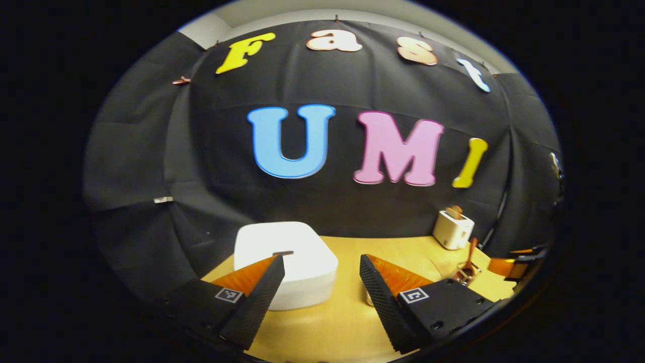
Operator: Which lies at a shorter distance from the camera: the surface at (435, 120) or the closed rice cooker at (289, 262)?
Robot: closed rice cooker at (289, 262)
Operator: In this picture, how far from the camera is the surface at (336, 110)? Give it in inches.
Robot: 20.1
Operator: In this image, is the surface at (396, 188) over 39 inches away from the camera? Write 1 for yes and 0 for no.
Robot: 0
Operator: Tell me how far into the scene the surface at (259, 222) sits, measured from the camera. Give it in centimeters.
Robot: 73.5
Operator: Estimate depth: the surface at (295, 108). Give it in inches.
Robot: 20.4
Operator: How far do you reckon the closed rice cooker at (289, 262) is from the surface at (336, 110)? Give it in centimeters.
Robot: 54.0
